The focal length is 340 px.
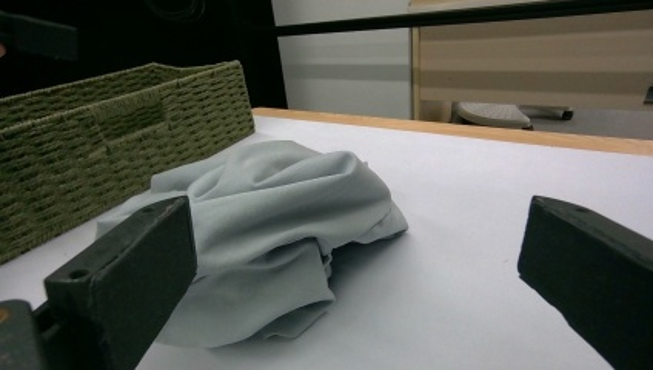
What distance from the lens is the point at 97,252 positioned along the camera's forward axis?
65 mm

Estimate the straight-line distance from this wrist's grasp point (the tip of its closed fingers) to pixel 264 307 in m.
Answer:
0.132

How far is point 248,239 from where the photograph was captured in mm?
208

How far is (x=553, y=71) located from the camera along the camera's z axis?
120.6 cm

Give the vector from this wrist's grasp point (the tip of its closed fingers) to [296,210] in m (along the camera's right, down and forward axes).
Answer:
(-0.028, 0.010, 0.109)

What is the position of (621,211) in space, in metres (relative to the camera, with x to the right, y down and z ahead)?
(0.249, 0.023, 0.281)

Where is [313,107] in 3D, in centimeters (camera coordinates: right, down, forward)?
(-6.7, -41.4, 179.2)

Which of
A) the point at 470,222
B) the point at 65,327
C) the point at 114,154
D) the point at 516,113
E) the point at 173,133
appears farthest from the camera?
the point at 516,113

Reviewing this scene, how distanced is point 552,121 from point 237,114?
1.875m

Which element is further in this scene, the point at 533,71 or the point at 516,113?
the point at 516,113

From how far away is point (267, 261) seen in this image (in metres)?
0.211

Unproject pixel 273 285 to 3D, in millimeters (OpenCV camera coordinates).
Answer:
(-34, 65, 215)

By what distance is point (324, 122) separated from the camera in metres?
0.572

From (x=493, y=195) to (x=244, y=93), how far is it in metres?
0.398

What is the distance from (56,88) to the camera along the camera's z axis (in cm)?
54.0

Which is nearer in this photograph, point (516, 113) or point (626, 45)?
point (626, 45)

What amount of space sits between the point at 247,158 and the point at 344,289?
0.403 feet

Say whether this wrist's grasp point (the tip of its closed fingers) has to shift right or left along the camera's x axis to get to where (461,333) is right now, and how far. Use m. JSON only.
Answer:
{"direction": "right", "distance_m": 0.075}

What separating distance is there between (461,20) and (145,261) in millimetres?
1158

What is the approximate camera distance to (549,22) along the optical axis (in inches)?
44.77

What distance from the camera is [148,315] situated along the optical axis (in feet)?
0.237

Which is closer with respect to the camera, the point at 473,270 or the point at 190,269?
the point at 190,269

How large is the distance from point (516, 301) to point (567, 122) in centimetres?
197.9

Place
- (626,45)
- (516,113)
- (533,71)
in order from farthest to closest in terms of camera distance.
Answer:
1. (516,113)
2. (533,71)
3. (626,45)

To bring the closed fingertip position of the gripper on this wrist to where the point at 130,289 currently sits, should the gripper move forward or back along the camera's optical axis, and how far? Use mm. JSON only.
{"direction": "back", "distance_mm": 46}

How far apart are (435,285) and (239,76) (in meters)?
0.433

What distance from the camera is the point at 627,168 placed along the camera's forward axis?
33.3 cm
